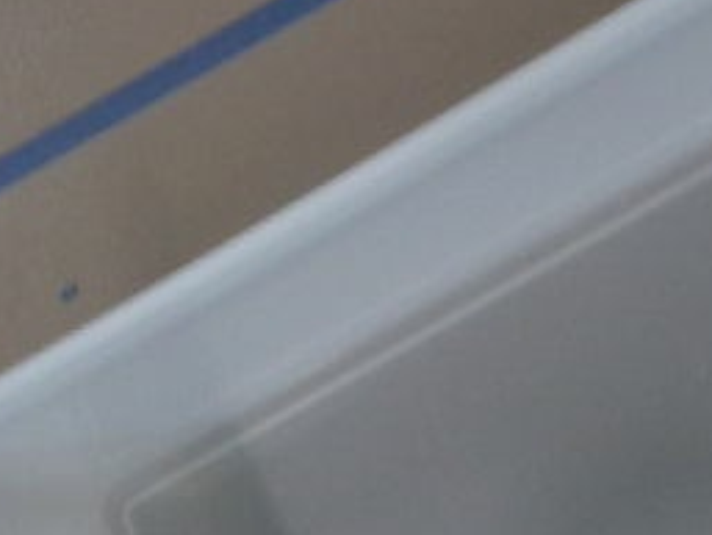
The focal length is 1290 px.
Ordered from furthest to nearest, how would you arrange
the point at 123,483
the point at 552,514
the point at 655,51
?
the point at 123,483
the point at 552,514
the point at 655,51

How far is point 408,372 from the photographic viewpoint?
0.349 m

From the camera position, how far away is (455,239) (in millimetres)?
315

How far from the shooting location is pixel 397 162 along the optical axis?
0.254 m

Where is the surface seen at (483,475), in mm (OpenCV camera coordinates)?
(33, 54, 340)

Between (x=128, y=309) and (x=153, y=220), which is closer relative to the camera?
(x=128, y=309)

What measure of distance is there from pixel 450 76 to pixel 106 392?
13.5 cm

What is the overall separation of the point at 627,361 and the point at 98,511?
147 mm

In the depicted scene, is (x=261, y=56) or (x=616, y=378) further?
(x=261, y=56)

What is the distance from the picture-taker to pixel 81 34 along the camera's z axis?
392mm

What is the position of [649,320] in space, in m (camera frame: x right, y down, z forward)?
(0.076, 0.014, 0.334)

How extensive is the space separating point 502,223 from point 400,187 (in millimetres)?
69

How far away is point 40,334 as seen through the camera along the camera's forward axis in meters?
0.381

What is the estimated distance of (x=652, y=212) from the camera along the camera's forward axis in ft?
1.109

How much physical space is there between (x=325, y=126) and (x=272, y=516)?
0.356 feet

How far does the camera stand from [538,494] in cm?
33.6

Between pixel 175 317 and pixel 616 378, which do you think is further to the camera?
pixel 616 378

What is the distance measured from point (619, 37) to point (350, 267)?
0.276ft

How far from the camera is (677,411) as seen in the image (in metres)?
0.329

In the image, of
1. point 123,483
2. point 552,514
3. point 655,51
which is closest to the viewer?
point 655,51

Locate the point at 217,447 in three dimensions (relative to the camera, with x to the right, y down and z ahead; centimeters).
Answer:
(-3.8, 4.9, 35.8)

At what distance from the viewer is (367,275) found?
0.306m

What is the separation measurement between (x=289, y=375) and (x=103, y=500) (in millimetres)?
60
